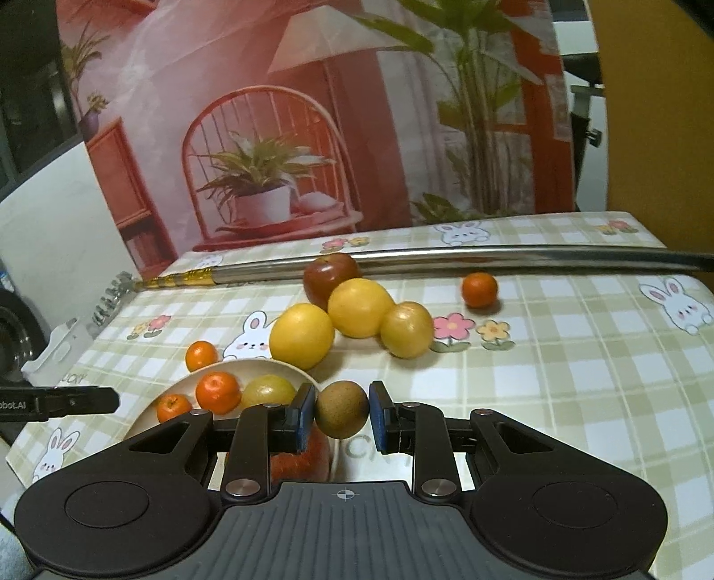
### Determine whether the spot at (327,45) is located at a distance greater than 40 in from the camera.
no

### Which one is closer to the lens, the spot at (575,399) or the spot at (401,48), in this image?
the spot at (575,399)

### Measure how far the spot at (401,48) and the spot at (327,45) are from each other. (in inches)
around 5.7 in

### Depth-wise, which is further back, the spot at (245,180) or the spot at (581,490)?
the spot at (245,180)

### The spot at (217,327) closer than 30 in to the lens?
yes

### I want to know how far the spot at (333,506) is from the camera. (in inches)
around 2.1 in

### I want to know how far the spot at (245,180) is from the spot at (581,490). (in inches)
around 31.5 in

